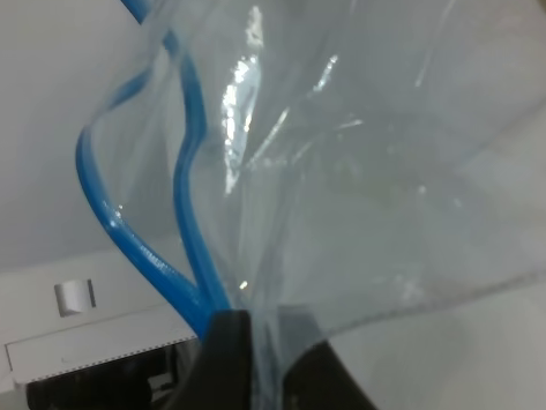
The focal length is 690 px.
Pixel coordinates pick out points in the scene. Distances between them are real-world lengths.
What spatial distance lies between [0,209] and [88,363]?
687 mm

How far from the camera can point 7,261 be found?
2.888 feet

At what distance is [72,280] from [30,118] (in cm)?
60.5

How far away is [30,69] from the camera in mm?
757

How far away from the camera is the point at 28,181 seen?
0.827 m

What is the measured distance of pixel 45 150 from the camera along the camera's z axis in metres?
0.812

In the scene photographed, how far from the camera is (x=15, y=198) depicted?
2.738ft

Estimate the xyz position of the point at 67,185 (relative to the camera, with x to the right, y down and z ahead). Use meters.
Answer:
(-0.252, -0.024, 0.844)

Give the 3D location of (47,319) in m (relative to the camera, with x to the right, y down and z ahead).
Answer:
(-0.444, 0.225, 1.363)

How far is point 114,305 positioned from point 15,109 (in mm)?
679

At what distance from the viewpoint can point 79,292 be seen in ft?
4.418

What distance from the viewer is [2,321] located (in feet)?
4.408

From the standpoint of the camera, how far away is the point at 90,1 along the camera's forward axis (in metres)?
0.735

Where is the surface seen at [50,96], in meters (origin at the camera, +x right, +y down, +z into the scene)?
(-0.253, -0.123, 0.778)

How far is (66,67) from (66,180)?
14.6 cm

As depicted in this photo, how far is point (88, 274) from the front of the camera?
133.0 cm

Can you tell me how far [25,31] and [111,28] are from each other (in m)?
0.091
